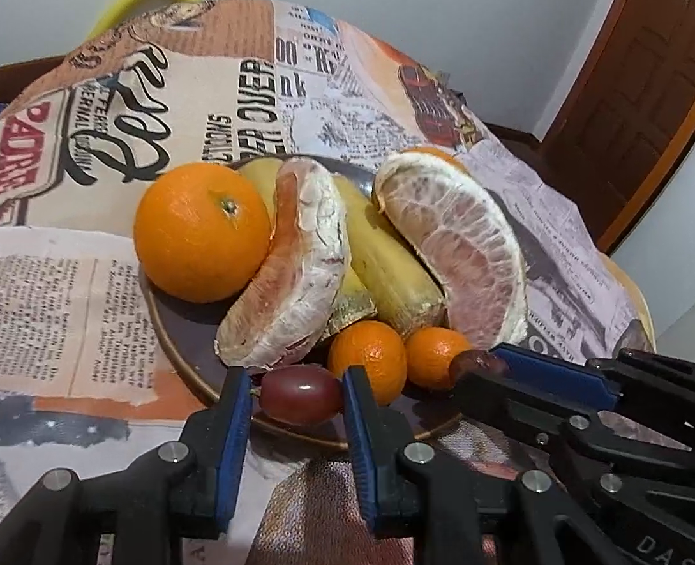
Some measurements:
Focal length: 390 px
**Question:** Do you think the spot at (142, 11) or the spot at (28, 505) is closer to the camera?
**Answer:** spot at (28, 505)

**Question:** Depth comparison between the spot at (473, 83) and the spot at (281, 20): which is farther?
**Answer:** spot at (473, 83)

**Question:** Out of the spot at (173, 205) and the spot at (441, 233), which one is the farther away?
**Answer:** spot at (441, 233)

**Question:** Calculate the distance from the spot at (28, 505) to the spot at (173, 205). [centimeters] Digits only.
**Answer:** 12.1

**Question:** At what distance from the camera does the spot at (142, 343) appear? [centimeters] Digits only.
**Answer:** 15.1

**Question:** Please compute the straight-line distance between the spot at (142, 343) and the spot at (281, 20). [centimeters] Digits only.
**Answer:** 51.7

